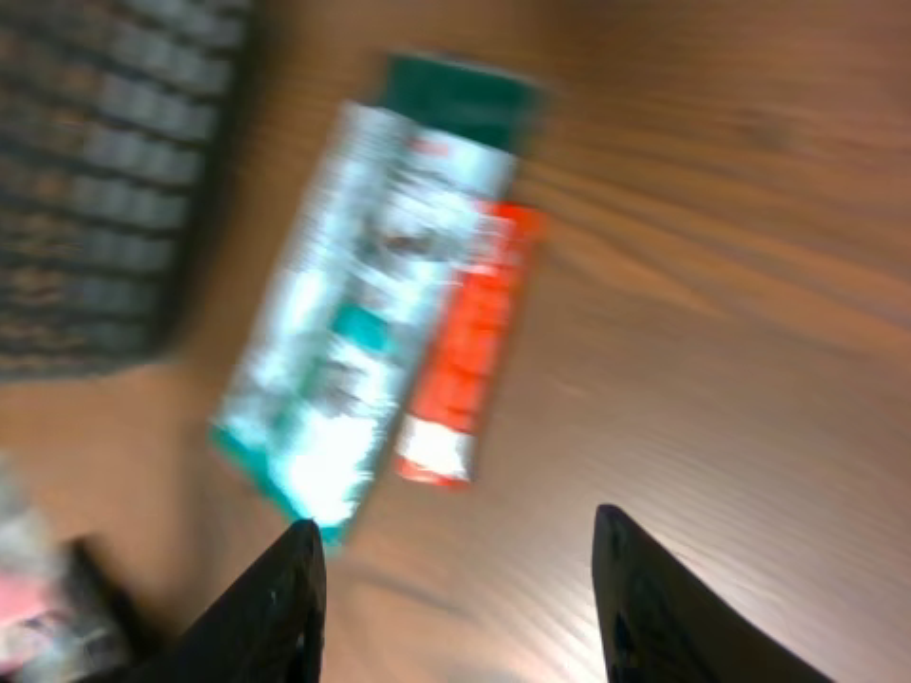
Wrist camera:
Relative to the jaws, the side-to-side position of the package at pixel 310,410 is 86mm left.
Measured left/right from the fingertips, the slim red stick packet sits 5mm right.
In the gripper's forward direction, the gap from the tips to the slim red stick packet measures 216mm.
The approach-axis offset between the TCP and the package at pixel 310,410 is 265mm.
